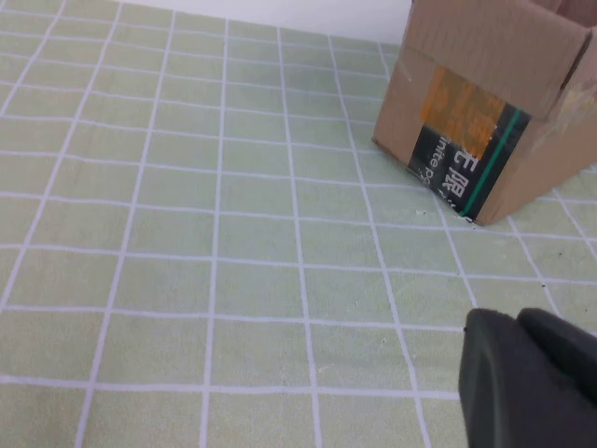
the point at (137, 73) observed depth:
22 in
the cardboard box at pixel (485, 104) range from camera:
16 in
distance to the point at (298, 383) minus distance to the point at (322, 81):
-11 in
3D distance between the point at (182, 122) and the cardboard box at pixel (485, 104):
10 in
